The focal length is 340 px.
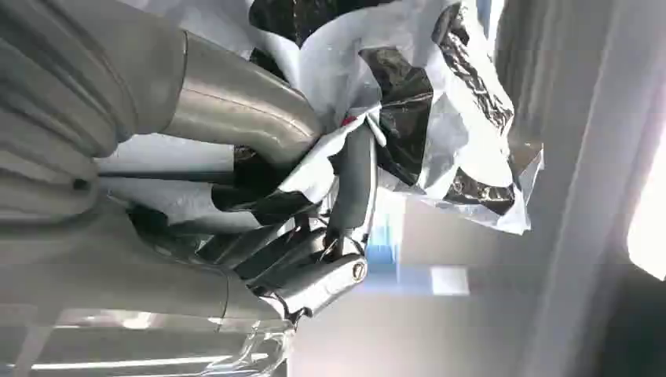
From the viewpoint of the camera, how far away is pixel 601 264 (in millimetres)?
2475

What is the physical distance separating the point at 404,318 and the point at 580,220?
151.1 cm

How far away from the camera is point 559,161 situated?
8.146ft

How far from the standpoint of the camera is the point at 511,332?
2.77 m

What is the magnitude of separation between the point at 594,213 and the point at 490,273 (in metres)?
0.85

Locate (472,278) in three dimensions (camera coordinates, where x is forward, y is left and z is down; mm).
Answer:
(2686, -1090, 694)

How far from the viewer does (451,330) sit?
278.4 centimetres

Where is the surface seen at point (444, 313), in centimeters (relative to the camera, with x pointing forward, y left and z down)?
(275.9, -89.6, 100.1)

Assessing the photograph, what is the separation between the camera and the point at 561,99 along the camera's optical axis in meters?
2.39

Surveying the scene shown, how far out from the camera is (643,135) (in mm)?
2285

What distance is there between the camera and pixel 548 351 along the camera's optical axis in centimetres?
268.6

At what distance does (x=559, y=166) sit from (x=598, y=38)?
88.3 centimetres

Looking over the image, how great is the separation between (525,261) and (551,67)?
144.6 cm

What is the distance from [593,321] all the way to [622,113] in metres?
1.55

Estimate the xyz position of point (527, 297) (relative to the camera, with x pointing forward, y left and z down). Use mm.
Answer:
(2700, -1540, 852)

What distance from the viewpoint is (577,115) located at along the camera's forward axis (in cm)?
239.2

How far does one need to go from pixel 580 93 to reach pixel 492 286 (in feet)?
5.08

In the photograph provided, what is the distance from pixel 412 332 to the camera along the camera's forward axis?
280.5 cm
